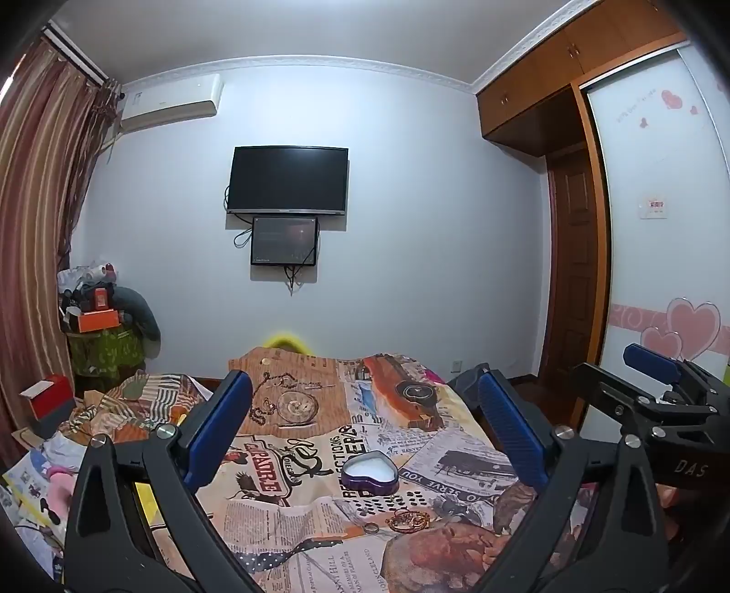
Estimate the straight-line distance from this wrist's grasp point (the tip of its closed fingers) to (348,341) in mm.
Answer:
1667

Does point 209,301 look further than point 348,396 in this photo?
Yes

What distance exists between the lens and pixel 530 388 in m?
1.98

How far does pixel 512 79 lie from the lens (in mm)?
1292

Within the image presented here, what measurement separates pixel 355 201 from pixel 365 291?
1.861ft

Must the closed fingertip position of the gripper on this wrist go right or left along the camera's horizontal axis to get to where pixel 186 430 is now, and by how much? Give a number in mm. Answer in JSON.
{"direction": "left", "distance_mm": 59}

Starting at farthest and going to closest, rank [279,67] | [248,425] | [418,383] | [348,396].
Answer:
[279,67]
[418,383]
[348,396]
[248,425]

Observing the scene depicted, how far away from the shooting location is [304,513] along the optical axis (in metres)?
0.34

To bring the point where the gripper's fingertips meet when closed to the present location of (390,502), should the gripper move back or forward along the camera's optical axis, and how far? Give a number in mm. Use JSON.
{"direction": "forward", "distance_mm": 237}

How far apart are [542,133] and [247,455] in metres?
2.39

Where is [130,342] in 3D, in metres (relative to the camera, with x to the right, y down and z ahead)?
(-1.458, 0.299, 1.262)

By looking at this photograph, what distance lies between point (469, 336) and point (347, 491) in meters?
1.75

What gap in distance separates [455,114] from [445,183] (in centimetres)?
63.2

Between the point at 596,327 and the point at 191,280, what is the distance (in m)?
2.24

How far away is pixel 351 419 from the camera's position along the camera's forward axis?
0.74 meters

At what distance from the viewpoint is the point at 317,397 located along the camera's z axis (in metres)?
0.84

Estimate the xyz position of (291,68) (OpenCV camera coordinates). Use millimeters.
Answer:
(-537, -1639, 1487)

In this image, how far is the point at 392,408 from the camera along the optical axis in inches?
33.99

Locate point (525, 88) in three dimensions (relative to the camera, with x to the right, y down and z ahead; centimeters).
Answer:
(102.3, -132.1, 120.8)

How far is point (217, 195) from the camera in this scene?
1509 millimetres

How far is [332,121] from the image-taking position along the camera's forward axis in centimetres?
160.2

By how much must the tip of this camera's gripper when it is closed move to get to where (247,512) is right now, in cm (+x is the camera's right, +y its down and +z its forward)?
(-18.1, 30.1, 17.3)

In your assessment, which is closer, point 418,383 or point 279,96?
point 418,383

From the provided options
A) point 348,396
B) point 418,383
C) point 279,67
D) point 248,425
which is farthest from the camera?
point 279,67

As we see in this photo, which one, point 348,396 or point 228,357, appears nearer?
point 348,396

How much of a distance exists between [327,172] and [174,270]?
115.4 cm

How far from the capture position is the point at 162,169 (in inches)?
54.93
